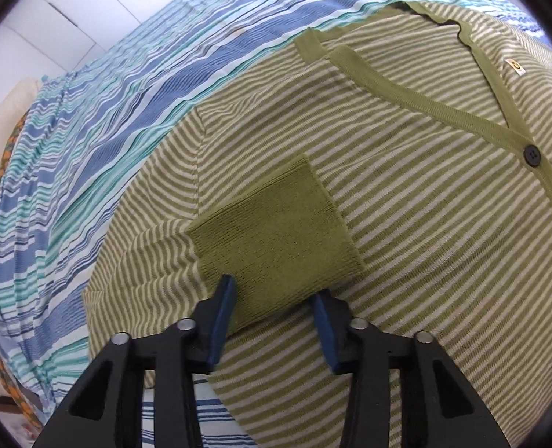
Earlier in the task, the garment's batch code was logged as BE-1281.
quick q: the spot at pixel (150, 193) farther from cam than the spot at pixel (369, 311)? (yes/no)
yes
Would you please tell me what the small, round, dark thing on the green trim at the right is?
A button.
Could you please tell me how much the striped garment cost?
I can't tell from the photo.
Check whether the distance from the camera to the spot at pixel (367, 174) is below 6in. (yes/no)
yes
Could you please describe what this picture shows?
A striped cardigan with olive green trim lies on a blue and white striped fabric, with two dark gripper fingers over its sleeve.
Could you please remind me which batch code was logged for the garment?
The batch code logged was BE-1281.
